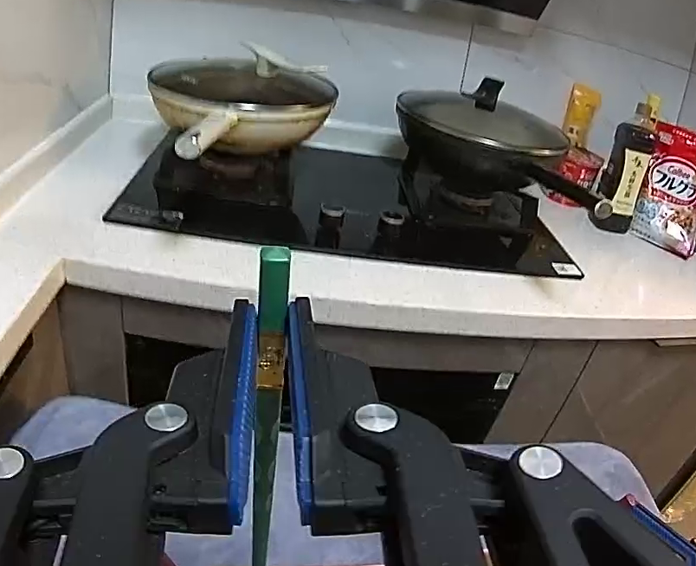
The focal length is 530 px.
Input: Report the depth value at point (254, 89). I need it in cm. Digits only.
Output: 76.7
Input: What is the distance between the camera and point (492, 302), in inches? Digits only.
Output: 28.8
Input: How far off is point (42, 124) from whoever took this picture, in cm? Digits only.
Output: 75.7
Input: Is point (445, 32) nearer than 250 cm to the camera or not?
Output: Yes.
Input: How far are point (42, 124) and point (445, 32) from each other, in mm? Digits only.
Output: 842
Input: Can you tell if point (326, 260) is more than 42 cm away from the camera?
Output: Yes.
